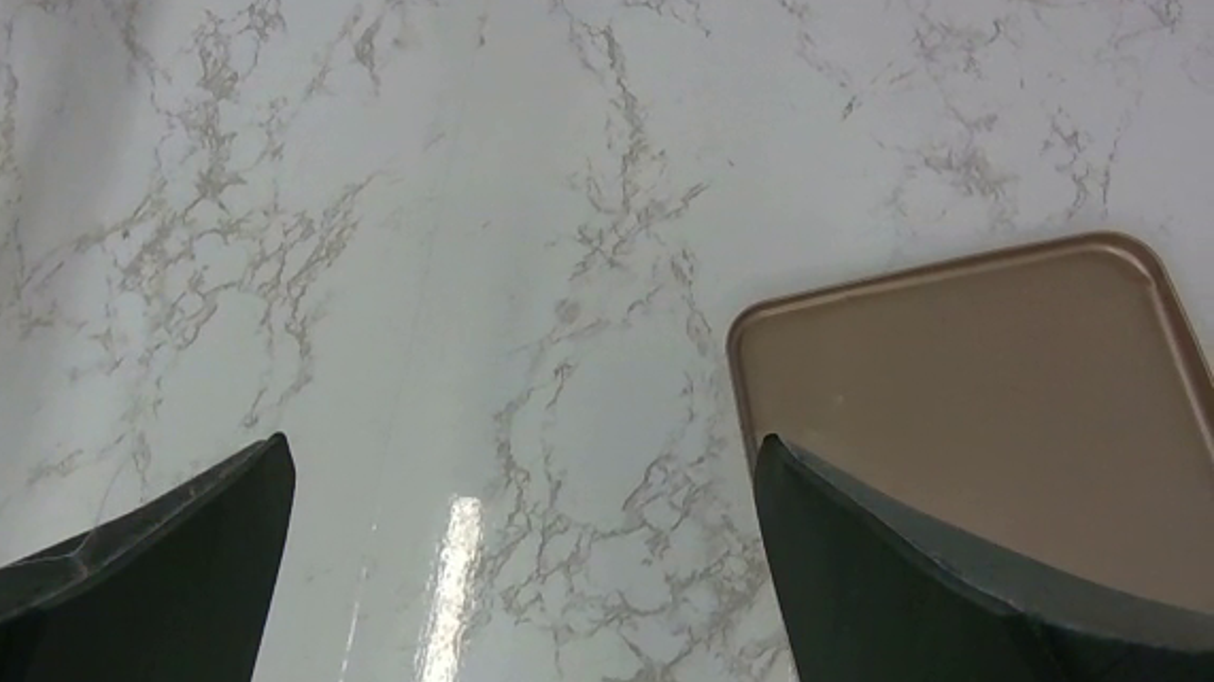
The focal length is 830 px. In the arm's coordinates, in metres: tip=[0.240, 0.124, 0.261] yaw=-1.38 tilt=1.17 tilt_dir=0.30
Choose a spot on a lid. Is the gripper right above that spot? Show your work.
Lid: pixel (981, 408)
Where the gripper would land: (662, 543)
Offset right in the picture ~ 0.142 m
Offset up in the picture ~ 0.054 m
Picture right, in the arm's axes = (cos(yaw), sin(yaw)) = (cos(-1.38), sin(-1.38)) = (0.190, -0.982)
Picture up, in the arm's axes = (-sin(yaw), cos(yaw)) = (0.982, 0.190)
Move = offset right * picture right + offset up * picture up = 0.142 * (0.190, -0.982) + 0.054 * (0.982, 0.190) = (0.080, -0.129) m
Goal = tip + move = (0.240, 0.124) + (0.080, -0.129) = (0.320, -0.005) m
Length of the move = sqrt(0.080**2 + (-0.129)**2) = 0.152 m
Lined up (within 0.02 m)? 0.152 >= 0.02, so no
